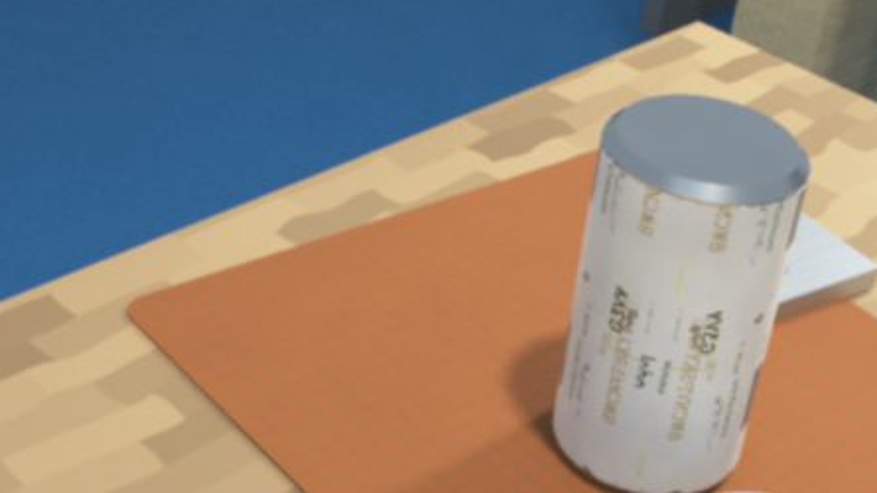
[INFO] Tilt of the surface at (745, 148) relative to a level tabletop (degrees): 0
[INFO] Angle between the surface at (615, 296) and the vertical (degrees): 0
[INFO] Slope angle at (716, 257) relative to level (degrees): 90
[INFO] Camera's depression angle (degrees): 33
